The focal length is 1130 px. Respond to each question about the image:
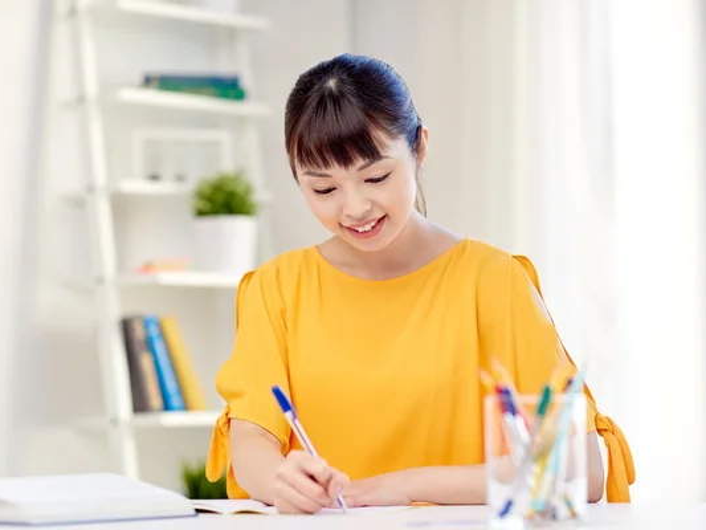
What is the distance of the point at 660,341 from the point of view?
2.49 meters

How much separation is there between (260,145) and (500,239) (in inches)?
34.4

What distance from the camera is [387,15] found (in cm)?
341

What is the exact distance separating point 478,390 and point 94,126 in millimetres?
1699

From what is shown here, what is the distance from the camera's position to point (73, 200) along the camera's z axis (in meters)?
3.04

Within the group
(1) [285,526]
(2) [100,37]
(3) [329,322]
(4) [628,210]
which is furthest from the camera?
(2) [100,37]

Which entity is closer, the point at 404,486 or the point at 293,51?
the point at 404,486

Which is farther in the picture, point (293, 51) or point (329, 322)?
point (293, 51)

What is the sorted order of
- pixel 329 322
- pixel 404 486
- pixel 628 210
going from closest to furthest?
pixel 404 486, pixel 329 322, pixel 628 210

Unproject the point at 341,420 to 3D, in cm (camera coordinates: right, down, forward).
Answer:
(-2, 22, 161)

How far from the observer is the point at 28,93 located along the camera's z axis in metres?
3.03

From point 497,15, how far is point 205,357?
1272 millimetres

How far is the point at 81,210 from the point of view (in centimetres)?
309

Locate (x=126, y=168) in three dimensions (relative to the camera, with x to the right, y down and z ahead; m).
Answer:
(-0.64, -0.27, 3.19)

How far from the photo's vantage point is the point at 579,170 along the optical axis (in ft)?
8.74

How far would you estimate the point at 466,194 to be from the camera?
9.89 ft

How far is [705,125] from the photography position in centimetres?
245

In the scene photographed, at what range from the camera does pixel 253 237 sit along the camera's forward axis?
122 inches

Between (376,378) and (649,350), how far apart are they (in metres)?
1.10

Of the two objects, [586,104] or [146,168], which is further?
[146,168]

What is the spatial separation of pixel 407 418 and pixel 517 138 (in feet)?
4.66

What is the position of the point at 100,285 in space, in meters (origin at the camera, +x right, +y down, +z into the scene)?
(-0.66, 0.05, 2.95)

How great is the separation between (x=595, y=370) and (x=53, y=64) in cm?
166
